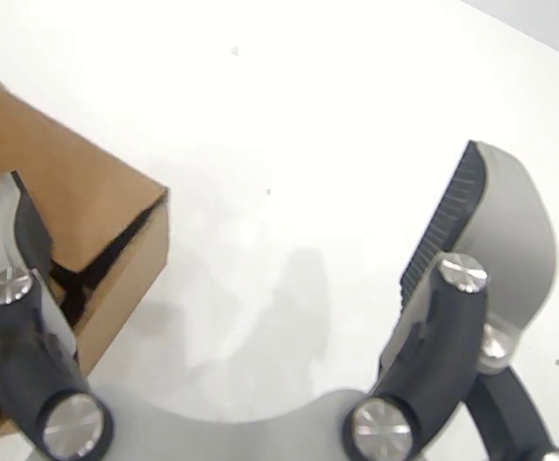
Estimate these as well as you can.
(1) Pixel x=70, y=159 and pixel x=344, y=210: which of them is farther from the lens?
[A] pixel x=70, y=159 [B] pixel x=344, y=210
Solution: [B]
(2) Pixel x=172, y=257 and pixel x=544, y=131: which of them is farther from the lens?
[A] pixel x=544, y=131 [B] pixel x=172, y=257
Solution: [A]
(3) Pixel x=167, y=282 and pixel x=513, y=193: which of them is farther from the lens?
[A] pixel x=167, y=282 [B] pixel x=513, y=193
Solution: [A]
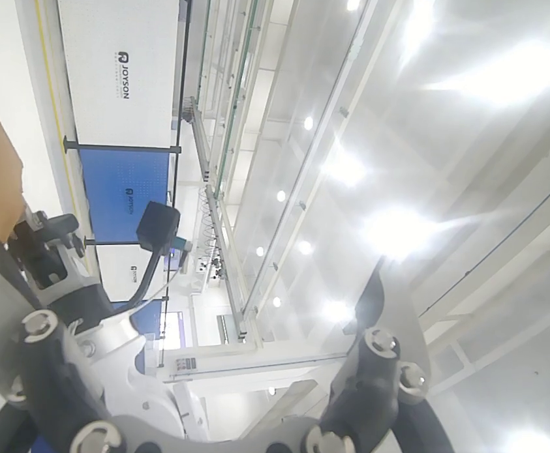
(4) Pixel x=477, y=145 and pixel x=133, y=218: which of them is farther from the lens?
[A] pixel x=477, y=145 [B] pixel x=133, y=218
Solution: [A]
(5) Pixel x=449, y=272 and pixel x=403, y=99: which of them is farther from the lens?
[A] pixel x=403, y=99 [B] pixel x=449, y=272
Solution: [B]
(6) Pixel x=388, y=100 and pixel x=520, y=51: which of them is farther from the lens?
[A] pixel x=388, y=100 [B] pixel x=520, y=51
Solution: [A]
